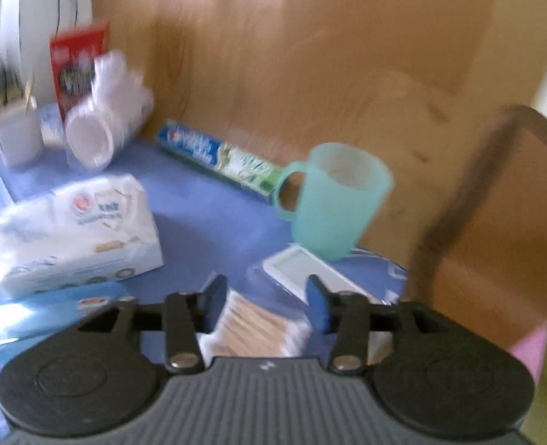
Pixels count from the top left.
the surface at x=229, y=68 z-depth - 31.7 cm
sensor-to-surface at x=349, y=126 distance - 29.3 cm
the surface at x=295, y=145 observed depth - 33.7 cm
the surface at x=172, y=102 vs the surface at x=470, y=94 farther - the surface at x=172, y=102
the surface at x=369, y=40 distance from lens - 22.3 cm
